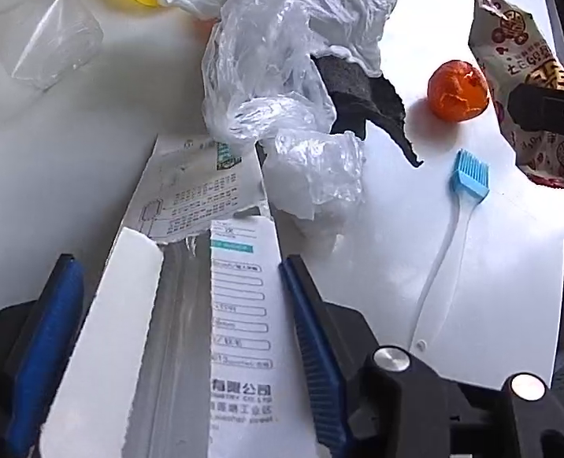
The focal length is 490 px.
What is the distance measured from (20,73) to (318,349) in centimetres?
24.3

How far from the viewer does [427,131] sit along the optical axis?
32.7 cm

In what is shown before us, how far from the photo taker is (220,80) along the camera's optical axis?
7.72 inches

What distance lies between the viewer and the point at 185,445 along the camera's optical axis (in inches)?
3.16

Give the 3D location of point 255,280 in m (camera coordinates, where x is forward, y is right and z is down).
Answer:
(0.125, -0.007, 0.013)

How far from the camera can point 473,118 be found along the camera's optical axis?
33.2cm

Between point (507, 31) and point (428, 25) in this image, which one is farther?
point (428, 25)

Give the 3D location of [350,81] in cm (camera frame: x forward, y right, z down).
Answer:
(25.2, 3.9, -7.8)

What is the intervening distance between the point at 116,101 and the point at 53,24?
0.241ft

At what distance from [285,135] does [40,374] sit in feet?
0.463

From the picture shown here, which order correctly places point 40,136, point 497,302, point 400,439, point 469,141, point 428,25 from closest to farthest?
point 400,439 < point 40,136 < point 497,302 < point 469,141 < point 428,25

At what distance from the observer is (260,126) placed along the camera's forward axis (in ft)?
0.625

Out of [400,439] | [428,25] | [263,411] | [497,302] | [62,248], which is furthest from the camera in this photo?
[428,25]

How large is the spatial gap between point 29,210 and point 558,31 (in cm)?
61.2

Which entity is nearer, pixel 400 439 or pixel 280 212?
pixel 400 439

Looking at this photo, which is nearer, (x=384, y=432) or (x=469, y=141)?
(x=384, y=432)

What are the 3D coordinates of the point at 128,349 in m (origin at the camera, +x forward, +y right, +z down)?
(0.094, -0.030, 0.026)

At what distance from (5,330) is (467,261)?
26.6cm

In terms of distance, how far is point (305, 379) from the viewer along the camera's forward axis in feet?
0.319

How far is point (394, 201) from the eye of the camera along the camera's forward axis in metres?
0.288

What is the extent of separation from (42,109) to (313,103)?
15.0cm

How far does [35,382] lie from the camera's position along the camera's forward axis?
74 mm

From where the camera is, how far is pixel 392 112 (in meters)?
0.276
